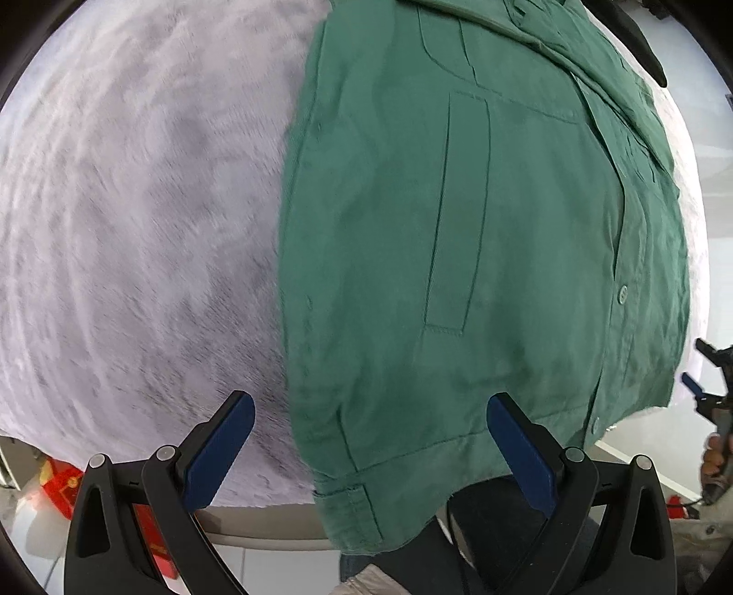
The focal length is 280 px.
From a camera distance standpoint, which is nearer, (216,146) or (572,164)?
(216,146)

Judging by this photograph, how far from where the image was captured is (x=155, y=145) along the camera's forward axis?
9.3 centimetres

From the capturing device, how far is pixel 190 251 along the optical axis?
0.102 m

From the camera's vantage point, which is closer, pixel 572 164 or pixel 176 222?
pixel 176 222

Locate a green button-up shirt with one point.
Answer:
(458,256)

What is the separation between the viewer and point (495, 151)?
0.388 feet

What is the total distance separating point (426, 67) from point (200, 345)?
0.567ft

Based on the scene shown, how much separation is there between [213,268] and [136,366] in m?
0.071

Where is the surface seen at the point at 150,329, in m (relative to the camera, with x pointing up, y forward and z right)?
(-0.011, 0.103, -0.098)

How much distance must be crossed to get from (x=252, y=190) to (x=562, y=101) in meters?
0.213

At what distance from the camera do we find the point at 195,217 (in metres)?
0.100

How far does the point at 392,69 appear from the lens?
0.102 meters

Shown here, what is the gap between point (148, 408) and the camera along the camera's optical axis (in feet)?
0.368

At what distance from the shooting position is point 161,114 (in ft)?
0.297

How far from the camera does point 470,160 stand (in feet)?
0.377

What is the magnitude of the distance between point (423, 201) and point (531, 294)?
0.076 m

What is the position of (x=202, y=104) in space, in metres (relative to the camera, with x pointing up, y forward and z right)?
(0.097, 0.094, -0.078)

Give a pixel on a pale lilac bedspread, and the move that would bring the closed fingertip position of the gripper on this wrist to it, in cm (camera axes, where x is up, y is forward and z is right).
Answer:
[138,220], offset (7.4, -3.5, -10.4)
